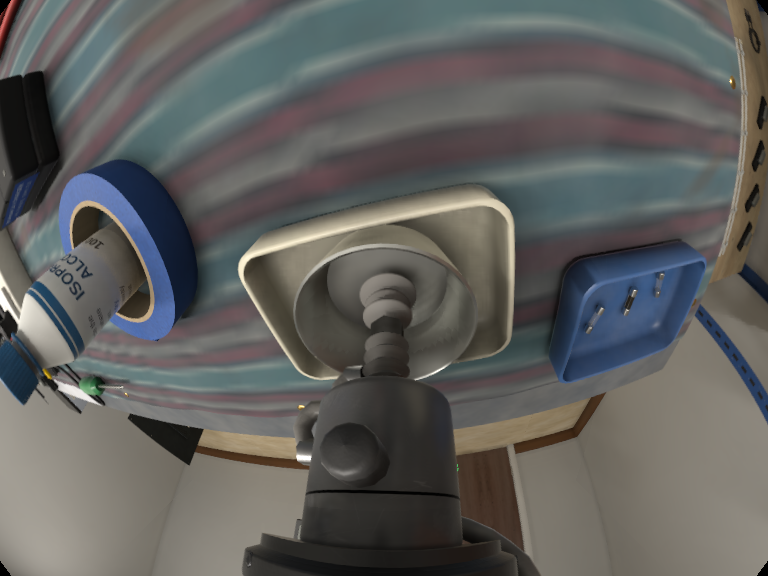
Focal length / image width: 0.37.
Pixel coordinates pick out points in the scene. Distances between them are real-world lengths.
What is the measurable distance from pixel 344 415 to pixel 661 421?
1749 millimetres

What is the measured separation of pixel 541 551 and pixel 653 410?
132.2 centimetres

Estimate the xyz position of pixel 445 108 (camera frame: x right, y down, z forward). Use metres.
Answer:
(0.023, -0.068, 0.091)

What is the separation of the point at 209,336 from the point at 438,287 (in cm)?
15.4

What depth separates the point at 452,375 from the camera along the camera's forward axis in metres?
0.179

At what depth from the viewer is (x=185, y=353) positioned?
183 mm

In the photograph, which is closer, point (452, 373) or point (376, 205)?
point (376, 205)

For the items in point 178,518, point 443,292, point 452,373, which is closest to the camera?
point 443,292

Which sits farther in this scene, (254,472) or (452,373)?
(254,472)

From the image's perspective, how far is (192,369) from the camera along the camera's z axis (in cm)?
19.5

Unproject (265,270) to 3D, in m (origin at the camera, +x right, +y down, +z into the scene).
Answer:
(-0.056, -0.008, 0.125)

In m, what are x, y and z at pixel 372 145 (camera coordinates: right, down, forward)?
(-0.004, -0.055, 0.101)

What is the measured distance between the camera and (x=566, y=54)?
7.0 centimetres

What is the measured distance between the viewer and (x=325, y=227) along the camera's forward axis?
9.9 cm

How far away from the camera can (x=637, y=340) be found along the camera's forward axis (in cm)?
14.6

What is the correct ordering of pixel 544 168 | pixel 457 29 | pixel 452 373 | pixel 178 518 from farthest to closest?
pixel 178 518 > pixel 452 373 > pixel 544 168 > pixel 457 29

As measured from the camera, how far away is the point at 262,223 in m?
0.122

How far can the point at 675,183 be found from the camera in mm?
91

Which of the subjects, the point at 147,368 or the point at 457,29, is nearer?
the point at 457,29

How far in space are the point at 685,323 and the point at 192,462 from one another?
12.892 feet

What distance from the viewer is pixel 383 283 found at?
4.57 inches

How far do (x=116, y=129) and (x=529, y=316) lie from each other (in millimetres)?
257
